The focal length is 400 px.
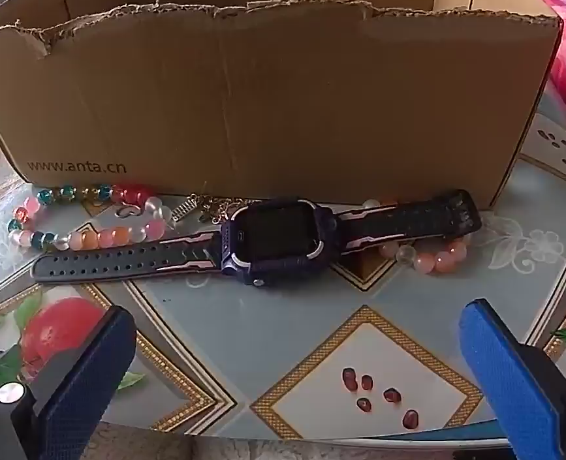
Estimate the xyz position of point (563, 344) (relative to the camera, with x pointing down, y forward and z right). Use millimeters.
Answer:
(56, 147, 128)

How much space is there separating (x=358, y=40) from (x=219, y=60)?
0.184 ft

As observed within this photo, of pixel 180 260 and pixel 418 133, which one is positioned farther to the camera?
pixel 180 260

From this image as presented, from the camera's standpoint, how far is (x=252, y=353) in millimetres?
165

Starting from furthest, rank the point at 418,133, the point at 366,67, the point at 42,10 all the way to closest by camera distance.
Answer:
the point at 42,10
the point at 418,133
the point at 366,67

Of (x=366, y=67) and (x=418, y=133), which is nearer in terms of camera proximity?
(x=366, y=67)

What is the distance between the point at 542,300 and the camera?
0.164 meters

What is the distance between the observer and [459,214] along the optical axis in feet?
0.611

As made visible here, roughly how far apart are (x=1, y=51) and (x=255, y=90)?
5.27 inches

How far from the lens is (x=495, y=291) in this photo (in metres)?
0.172

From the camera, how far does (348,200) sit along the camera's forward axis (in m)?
0.209

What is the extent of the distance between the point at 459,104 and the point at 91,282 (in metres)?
0.195

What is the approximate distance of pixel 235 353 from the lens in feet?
0.540

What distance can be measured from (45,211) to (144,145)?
9.0 centimetres

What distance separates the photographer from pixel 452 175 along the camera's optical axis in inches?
7.30

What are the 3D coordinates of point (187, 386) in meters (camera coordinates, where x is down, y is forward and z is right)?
(0.066, 0.156, -0.040)

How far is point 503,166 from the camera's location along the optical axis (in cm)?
17.7

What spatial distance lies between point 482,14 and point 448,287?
0.400 feet

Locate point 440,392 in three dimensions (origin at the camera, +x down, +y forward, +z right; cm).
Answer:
(6.8, 14.7, 6.4)

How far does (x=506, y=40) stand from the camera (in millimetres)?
124

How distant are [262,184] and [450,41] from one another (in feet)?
0.383

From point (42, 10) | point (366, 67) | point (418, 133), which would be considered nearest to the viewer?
point (366, 67)

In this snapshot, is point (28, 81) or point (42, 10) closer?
point (28, 81)
